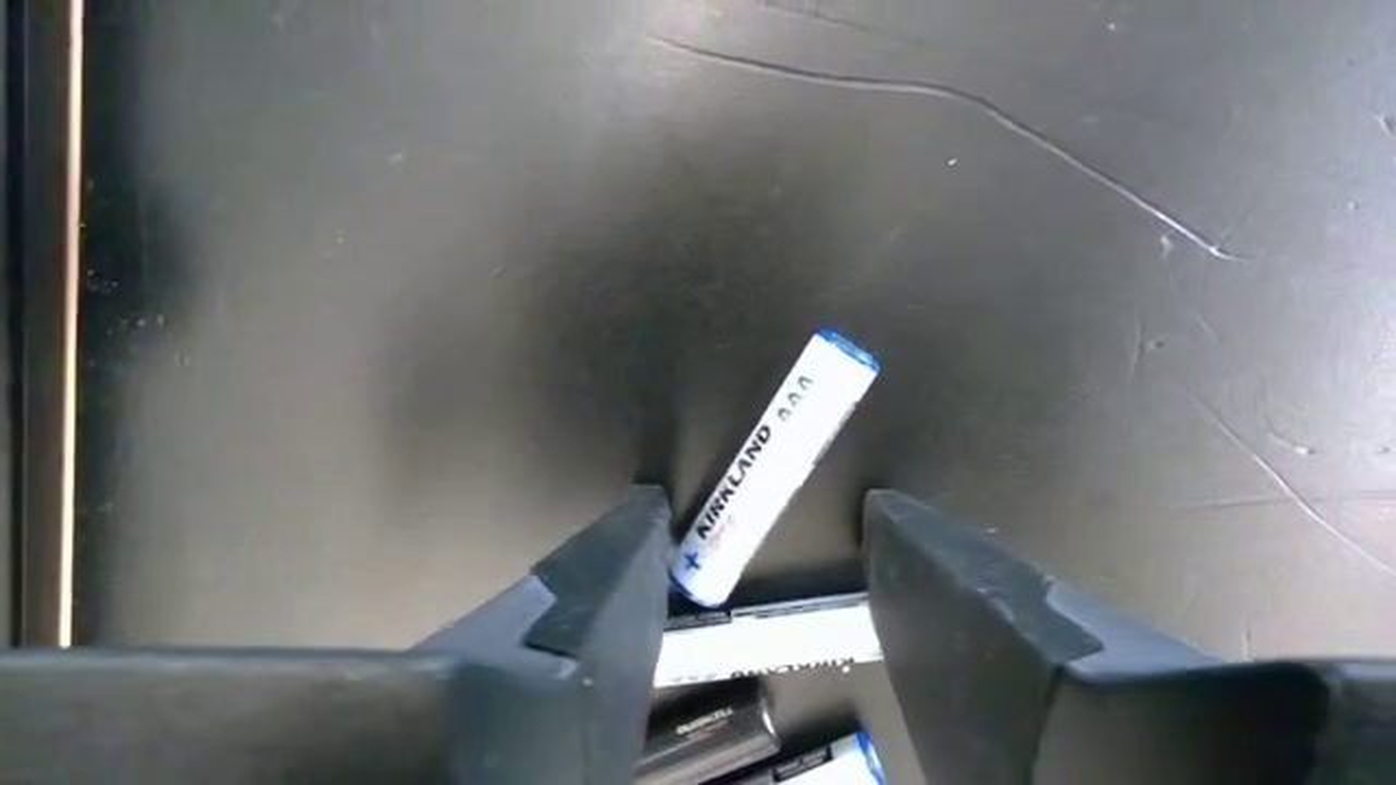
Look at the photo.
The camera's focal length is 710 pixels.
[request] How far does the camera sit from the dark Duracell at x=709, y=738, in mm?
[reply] 121
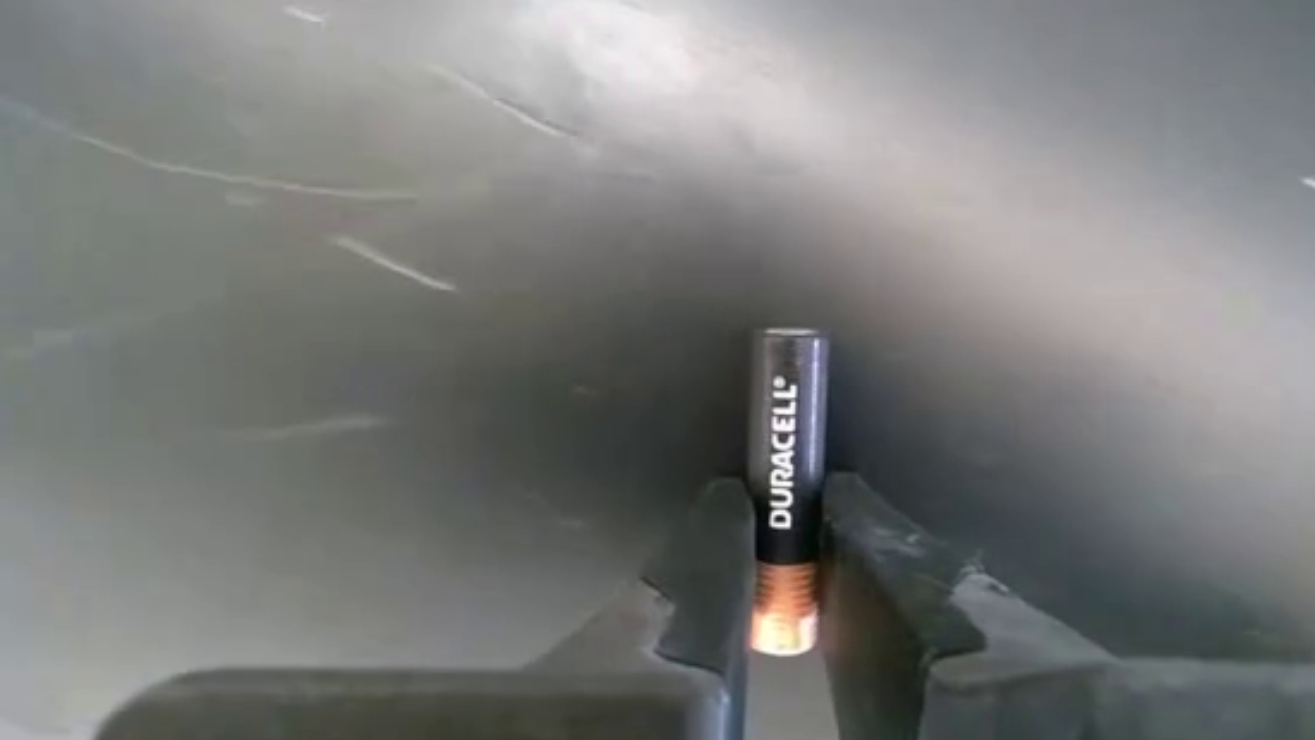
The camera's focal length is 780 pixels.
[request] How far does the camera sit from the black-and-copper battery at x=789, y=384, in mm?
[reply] 101
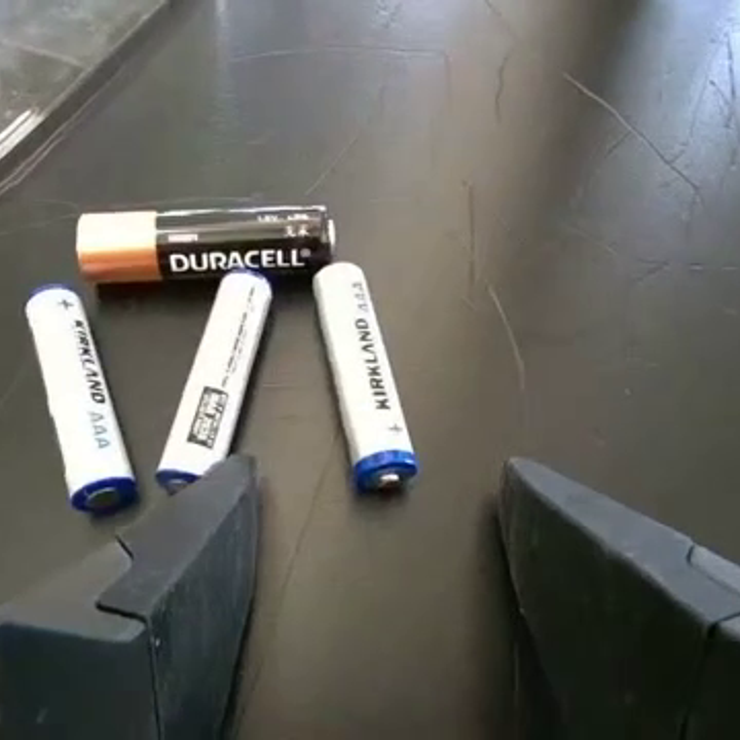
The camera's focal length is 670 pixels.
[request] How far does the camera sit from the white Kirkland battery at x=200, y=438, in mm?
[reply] 107
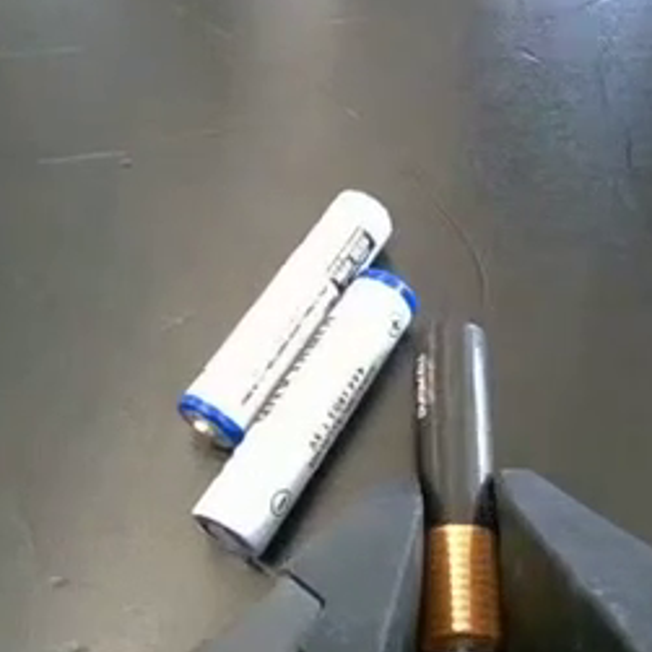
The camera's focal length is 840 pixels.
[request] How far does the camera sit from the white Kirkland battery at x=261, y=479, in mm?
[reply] 89
